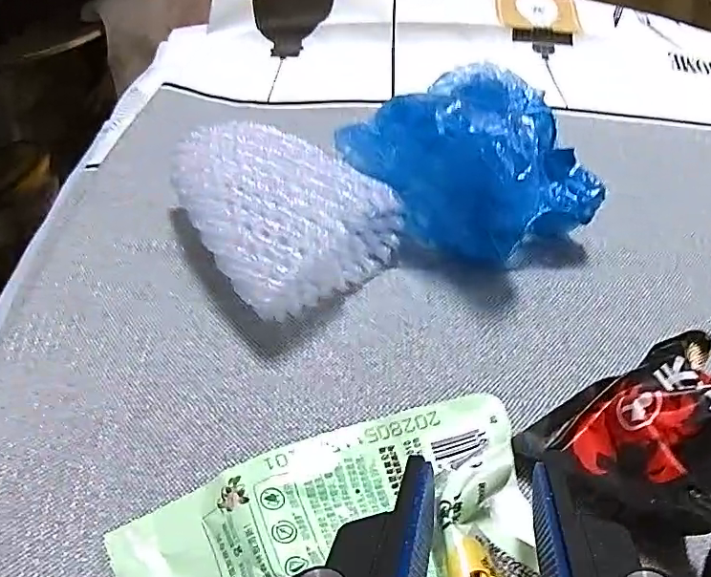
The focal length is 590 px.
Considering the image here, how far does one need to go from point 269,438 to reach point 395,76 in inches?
9.12

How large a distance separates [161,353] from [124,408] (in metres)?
0.023

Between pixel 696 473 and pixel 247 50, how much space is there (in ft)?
1.103

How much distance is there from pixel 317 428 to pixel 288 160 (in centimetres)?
9.4

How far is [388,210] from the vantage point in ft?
0.661

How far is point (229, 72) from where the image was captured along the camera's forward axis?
33.1 cm

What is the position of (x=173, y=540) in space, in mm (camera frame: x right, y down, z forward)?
(-50, 63, 138)

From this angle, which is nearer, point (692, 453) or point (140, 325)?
point (692, 453)

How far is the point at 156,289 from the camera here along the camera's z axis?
206mm

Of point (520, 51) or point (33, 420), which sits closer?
point (33, 420)

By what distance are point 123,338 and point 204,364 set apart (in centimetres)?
3.3

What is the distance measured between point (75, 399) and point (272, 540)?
0.089 metres

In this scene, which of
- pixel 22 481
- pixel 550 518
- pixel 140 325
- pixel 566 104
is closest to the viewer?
pixel 550 518

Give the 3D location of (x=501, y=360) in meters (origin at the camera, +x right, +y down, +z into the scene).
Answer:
(0.046, 0.023, 0.181)

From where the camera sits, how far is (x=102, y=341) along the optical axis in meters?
0.191

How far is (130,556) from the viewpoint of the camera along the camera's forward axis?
0.137 meters

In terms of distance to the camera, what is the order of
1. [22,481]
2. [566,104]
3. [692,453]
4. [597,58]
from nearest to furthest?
1. [692,453]
2. [22,481]
3. [566,104]
4. [597,58]

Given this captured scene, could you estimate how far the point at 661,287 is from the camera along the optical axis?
20.2 cm

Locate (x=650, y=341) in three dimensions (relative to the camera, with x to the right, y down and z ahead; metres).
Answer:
(0.100, 0.018, 0.183)

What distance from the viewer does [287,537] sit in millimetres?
129

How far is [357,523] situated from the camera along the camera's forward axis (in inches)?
3.86

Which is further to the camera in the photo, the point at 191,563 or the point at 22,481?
the point at 22,481

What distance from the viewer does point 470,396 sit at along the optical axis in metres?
0.150
